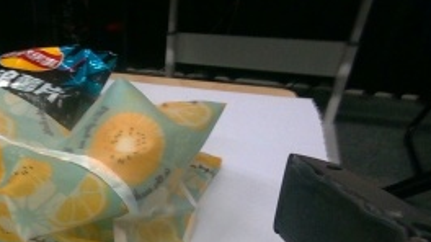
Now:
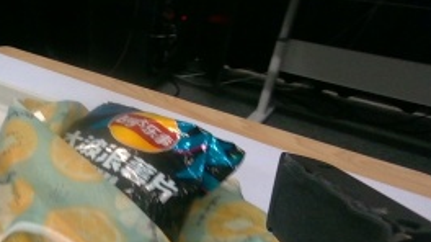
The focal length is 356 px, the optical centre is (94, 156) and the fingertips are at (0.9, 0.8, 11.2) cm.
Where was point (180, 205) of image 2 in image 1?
[70, 103]
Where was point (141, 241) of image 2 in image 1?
[32, 124]
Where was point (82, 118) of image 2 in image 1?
out of view
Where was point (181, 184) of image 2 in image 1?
[67, 89]
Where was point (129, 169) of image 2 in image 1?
[18, 83]
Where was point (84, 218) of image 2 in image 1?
out of view
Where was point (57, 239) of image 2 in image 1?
out of view
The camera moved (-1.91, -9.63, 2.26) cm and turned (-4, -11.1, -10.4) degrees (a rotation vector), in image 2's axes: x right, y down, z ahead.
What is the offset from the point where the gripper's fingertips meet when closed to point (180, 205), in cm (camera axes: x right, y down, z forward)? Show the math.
In image 1: (70, 103)
Lens distortion: small
Without the rotation = (70, 103) rotated by (4, 11.1, 10.4) degrees = (152, 80)
Disparity in y = 80 - 205 = -125 px
Pixels from centre = 80 - 156 = -76 px
Depth = (focal length * move down - pixels from centre * move ahead) / disparity = (356 * (-9.63) - (-76) * 2.26) / (-125) = (-3428.28 - (-171.76)) / (-125) = -3256.52 / (-125) = 26.1 cm
Right of the camera = (x - centre x) * depth / focal length = (180 - 94) * 26.1 / 356 = 6.3 cm
Down from the camera = (y - centre y) * depth / focal length = (205 - 156) * 26.1 / 356 = 3.6 cm
From the fingertips = (right, down, depth) - fingertips = (6.3, 3.6, 26.1) - (0.9, 0.8, 11.2) = (5.4, 2.8, 14.9) cm
If I closed now, would that point be between the fingertips? no
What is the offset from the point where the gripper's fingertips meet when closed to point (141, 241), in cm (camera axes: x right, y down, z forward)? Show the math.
In image 1: (32, 124)
Lens distortion: small
Without the rotation = (32, 124) rotated by (4, 11.1, 10.4) degrees = (110, 95)
Disparity in y = 95 - 241 = -146 px
Pixels from centre = 95 - 156 = -61 px
Depth = (focal length * move down - pixels from centre * move ahead) / disparity = (356 * (-9.63) - (-61) * 2.26) / (-146) = (-3428.28 - (-137.86)) / (-146) = -3290.42 / (-146) = 22.5 cm
Right of the camera = (x - centre x) * depth / focal length = (141 - 94) * 22.5 / 356 = 3.0 cm
Down from the camera = (y - centre y) * depth / focal length = (241 - 156) * 22.5 / 356 = 5.4 cm
From the fingertips = (right, down, depth) - fingertips = (3.0, 5.4, 22.5) - (0.9, 0.8, 11.2) = (2.1, 4.6, 11.3) cm
If I closed now, would that point be between the fingertips? no
